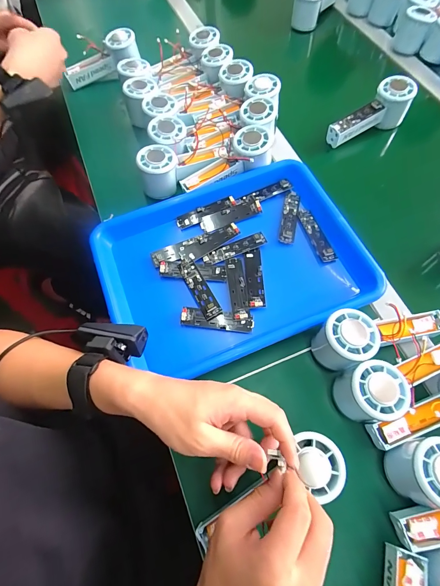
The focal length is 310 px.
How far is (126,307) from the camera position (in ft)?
1.304

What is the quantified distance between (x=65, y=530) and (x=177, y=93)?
2.037ft

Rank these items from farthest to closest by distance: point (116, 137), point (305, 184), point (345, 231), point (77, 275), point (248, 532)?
point (77, 275) → point (116, 137) → point (305, 184) → point (345, 231) → point (248, 532)

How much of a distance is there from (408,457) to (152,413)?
246mm

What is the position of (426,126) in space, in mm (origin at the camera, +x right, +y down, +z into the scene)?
(698, -563, 1036)

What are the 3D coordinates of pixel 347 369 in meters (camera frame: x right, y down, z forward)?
(0.146, 0.088, 0.353)

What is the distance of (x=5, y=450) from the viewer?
228 mm

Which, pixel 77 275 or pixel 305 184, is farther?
pixel 77 275

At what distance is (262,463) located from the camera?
247 mm

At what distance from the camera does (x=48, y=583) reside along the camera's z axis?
211 millimetres

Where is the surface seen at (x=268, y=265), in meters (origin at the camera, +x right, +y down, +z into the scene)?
(0.067, -0.038, 0.423)

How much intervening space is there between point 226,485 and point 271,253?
28.4 centimetres

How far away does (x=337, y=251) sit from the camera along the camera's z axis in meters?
0.424

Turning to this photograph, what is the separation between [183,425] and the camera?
0.255 metres

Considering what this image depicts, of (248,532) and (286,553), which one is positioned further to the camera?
(248,532)

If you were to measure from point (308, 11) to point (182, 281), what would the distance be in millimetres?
659

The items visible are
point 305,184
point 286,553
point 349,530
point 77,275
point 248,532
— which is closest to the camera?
point 286,553

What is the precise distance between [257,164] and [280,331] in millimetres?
266

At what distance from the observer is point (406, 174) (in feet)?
2.745

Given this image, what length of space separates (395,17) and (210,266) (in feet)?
2.276

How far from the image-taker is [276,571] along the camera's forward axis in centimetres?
20.2

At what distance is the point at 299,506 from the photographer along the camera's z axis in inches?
8.74

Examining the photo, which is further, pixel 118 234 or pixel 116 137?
pixel 116 137
